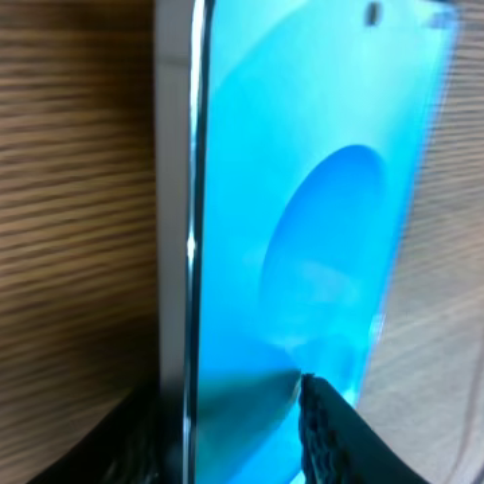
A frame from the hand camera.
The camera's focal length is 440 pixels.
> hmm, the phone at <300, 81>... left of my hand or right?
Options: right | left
right
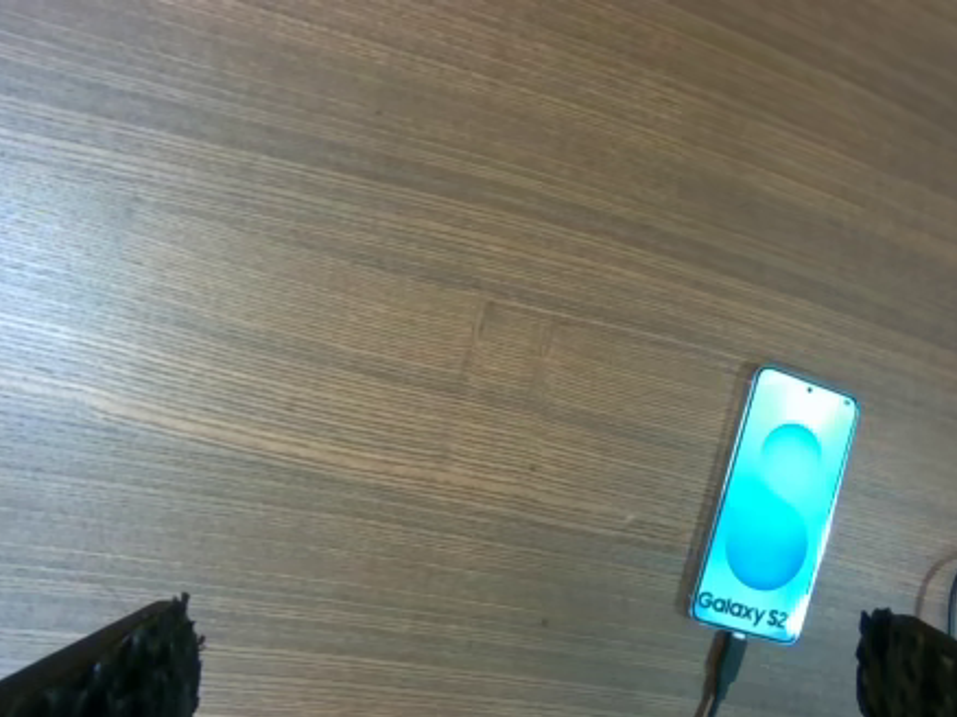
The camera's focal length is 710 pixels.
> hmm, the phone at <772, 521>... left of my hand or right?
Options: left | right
right
